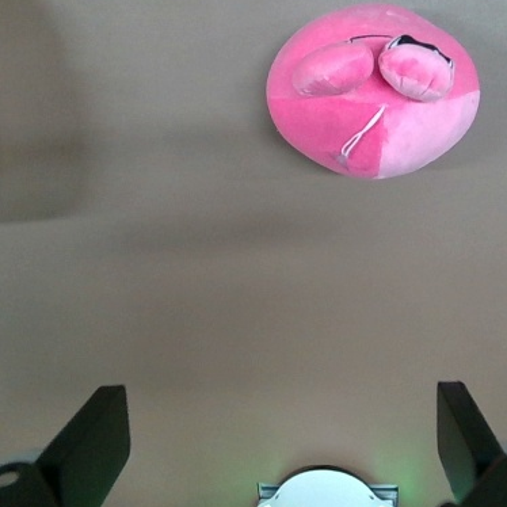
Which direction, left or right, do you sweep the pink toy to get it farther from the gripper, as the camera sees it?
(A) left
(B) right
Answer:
B
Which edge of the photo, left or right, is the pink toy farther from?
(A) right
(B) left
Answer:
B
